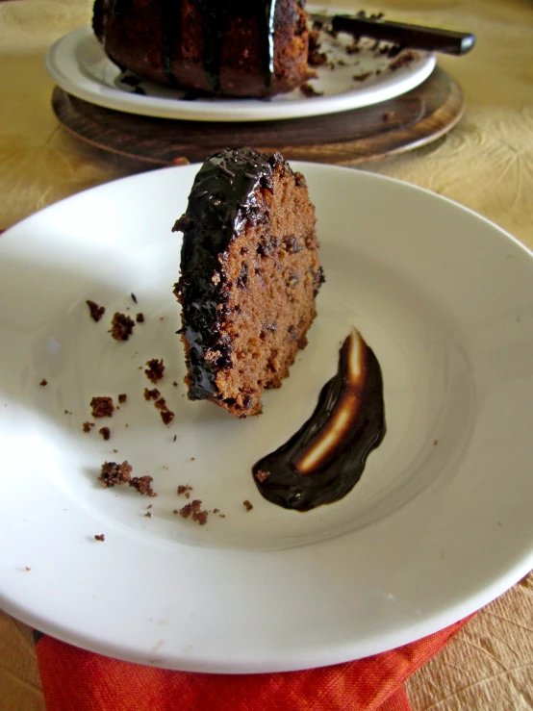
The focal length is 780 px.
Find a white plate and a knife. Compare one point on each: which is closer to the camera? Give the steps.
White plate: at (162, 101), depth ≈ 48.1 cm
Knife: at (401, 33), depth ≈ 54.8 cm
Depths: 48.1 < 54.8
Answer: white plate
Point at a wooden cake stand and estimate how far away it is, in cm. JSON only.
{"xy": [280, 134], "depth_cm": 49.6}
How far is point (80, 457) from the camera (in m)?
0.35
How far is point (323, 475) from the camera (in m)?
0.35
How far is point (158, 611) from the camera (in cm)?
28.8
